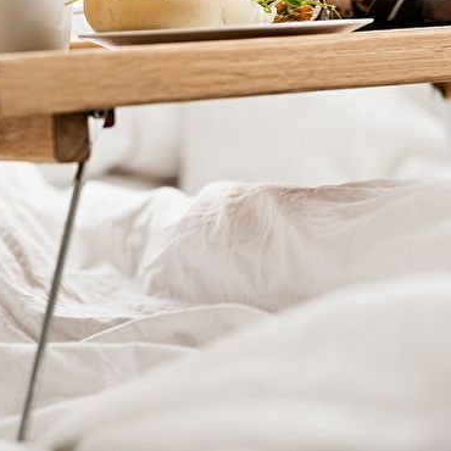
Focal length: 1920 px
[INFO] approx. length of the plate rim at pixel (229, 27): 0.2 metres
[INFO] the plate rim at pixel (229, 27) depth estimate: 1.2 metres
